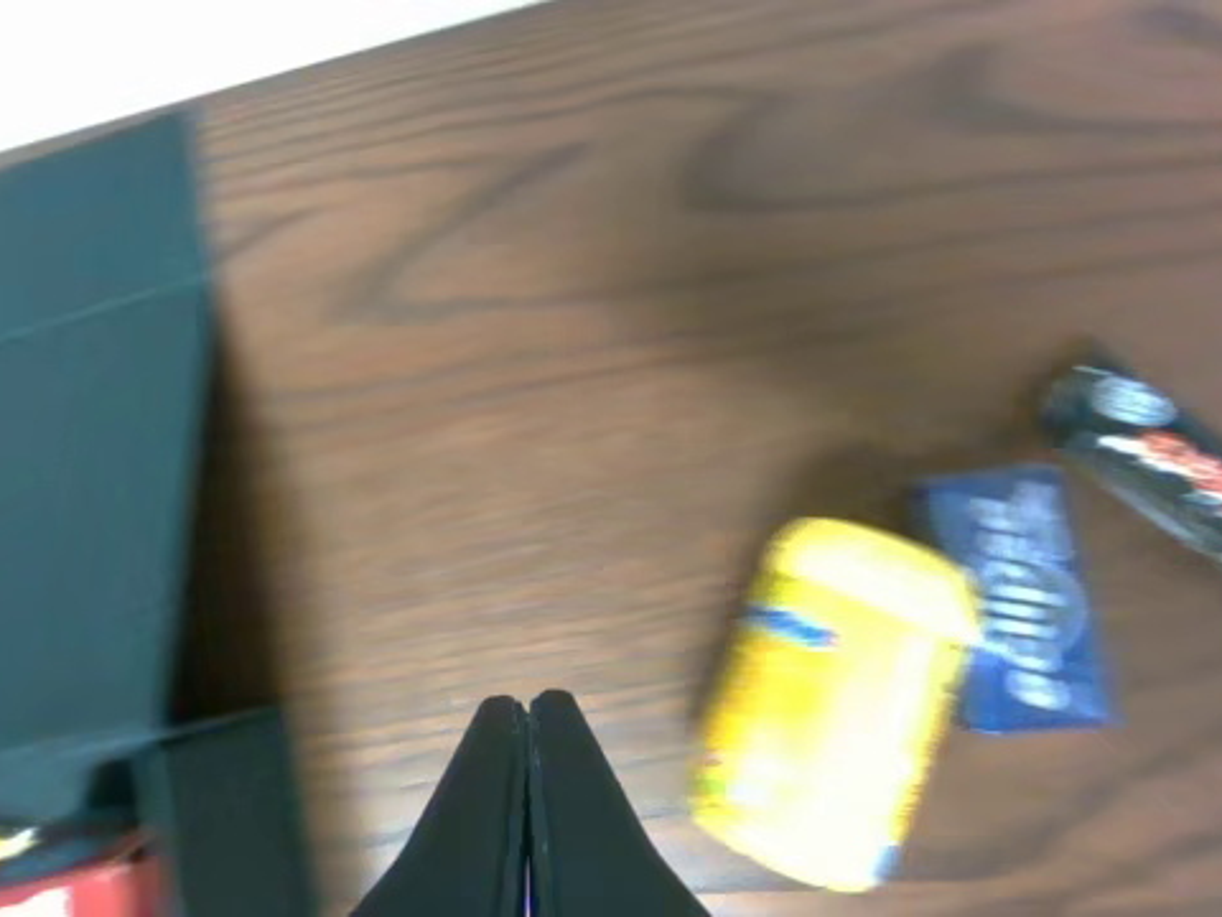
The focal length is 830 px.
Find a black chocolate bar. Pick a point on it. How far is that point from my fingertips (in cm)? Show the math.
Where the fingertips would meet: at (512, 758), depth ≈ 9.5 cm
Black chocolate bar: at (1185, 477), depth ≈ 24.6 cm
Ahead = object depth - fingertip depth = 24.6 - 9.5 = 15.1 cm
Right of the fingertips ≈ 20.2 cm
Down from the fingertips ≈ -2.8 cm
Distance = sqrt(ahead^2 + right^2 + down^2) = sqrt(15.1^2 + 20.2^2 + (-2.8)^2) = 25.4 cm
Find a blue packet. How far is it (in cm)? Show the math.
Pixel: (1014, 592)
Edge pixels: (986, 469), (1040, 731)
Apparent size = sqrt((1040 - 986)^2 + (731 - 469)^2) = 268 px
Actual size ≈ 7.7 cm
Distance = focal length * actual size / apparent size = 830 * 7.7 / 268 = 23.8 cm
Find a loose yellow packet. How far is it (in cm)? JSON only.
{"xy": [833, 694], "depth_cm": 21.8}
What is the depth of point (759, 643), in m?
0.235
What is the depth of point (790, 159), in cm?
30.0
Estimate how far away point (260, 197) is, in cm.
33.1
